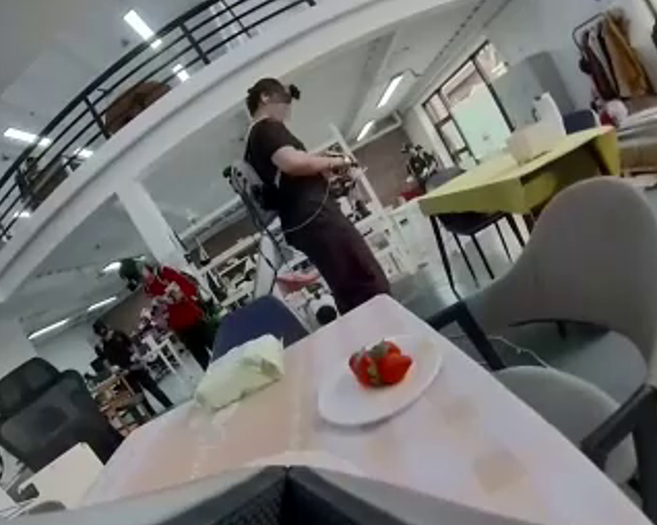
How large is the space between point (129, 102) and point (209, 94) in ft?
3.62

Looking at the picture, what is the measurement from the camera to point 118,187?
277.4 cm

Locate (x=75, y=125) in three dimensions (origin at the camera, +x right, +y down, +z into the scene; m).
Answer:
(-2.837, -1.708, 2.848)

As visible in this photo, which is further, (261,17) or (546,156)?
(261,17)

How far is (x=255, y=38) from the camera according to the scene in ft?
9.03

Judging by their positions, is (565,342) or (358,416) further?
(565,342)

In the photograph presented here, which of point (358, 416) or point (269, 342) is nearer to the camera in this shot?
point (358, 416)

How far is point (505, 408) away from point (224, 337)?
101.5cm

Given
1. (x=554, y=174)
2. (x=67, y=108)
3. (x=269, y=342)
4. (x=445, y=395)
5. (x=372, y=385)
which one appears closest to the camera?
(x=445, y=395)

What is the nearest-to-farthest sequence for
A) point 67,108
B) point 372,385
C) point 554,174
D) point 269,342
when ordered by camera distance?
point 372,385
point 269,342
point 554,174
point 67,108

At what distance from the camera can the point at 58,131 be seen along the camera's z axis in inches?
113.54

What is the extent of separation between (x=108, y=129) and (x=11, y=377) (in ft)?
9.89

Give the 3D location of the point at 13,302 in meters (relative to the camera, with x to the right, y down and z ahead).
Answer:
(-4.198, 0.395, 2.952)

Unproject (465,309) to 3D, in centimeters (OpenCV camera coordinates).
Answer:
(32.1, 10.2, 70.2)

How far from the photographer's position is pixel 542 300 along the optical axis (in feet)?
1.98

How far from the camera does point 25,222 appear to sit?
2646mm

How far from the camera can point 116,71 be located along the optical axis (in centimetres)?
284.7

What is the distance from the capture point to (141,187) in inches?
110.69

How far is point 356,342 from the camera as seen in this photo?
1.549 feet

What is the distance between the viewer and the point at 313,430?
309 millimetres

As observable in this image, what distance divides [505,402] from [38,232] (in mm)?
4236

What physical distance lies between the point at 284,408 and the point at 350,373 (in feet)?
0.34

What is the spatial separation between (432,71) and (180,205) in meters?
4.70
